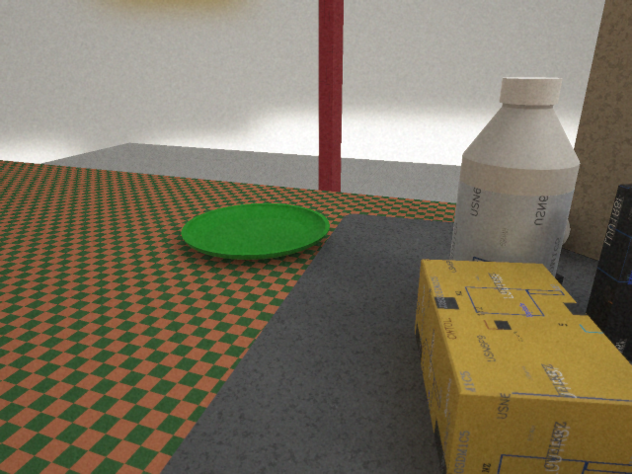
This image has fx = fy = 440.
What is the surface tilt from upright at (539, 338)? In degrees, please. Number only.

90

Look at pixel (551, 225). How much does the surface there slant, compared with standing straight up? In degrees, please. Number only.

0

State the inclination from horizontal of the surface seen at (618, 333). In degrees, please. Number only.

90

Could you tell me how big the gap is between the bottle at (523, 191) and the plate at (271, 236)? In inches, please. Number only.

4.5

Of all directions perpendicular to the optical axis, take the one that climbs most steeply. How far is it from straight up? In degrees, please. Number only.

22

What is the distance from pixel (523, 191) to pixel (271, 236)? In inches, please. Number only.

9.0

